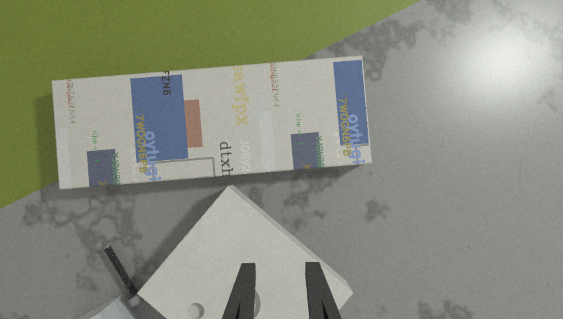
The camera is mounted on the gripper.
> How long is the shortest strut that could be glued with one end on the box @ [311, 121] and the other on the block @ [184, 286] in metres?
0.006 metres
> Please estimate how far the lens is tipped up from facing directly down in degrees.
1°
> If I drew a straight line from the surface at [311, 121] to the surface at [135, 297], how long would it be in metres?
0.156 metres
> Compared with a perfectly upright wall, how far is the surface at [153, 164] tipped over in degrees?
90°
